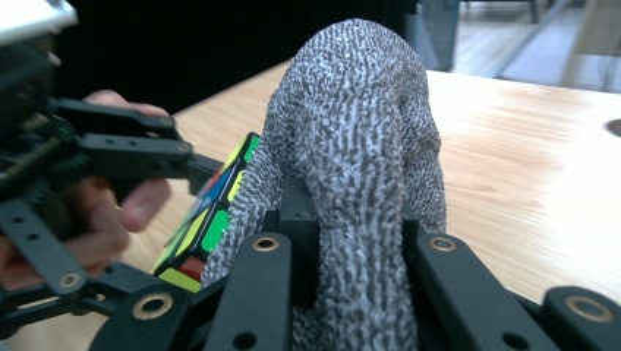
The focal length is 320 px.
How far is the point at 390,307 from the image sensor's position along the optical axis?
0.066 meters

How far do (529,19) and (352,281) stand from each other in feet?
10.926

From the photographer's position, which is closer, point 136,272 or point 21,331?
point 136,272

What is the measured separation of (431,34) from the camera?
70.41 inches

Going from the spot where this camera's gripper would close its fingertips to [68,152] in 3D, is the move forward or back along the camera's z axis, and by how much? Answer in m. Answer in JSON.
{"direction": "forward", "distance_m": 0.031}

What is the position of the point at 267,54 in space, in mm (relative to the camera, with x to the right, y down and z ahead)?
(-181, -515, 1358)

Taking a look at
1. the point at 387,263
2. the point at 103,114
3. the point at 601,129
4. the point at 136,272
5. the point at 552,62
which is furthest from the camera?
the point at 552,62

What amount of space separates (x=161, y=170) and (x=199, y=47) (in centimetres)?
107.9

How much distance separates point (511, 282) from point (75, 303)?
246 mm

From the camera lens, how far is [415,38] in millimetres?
1502

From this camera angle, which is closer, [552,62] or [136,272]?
[136,272]

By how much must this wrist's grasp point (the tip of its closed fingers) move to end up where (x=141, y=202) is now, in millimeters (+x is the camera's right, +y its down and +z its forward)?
(-94, 7, 47)

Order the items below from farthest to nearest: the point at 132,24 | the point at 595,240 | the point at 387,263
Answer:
the point at 132,24 → the point at 595,240 → the point at 387,263

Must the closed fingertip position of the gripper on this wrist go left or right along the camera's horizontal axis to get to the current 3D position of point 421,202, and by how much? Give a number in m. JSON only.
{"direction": "right", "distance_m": 0.037}

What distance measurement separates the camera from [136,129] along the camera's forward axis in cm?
16.5

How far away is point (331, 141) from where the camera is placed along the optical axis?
0.268 ft

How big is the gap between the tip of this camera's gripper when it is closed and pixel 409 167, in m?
0.034

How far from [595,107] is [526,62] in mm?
1699

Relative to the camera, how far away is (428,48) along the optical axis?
6.004 feet

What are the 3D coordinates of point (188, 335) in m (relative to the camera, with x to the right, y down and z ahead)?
(-0.022, 0.030, 0.058)

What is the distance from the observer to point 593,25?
118.4 centimetres

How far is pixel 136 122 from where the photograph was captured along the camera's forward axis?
0.163m

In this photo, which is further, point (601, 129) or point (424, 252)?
point (601, 129)

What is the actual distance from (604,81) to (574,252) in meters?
1.473

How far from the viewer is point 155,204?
16.4 cm

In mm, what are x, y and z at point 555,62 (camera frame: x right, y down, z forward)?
(1313, -604, 1684)

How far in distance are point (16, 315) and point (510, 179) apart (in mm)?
345
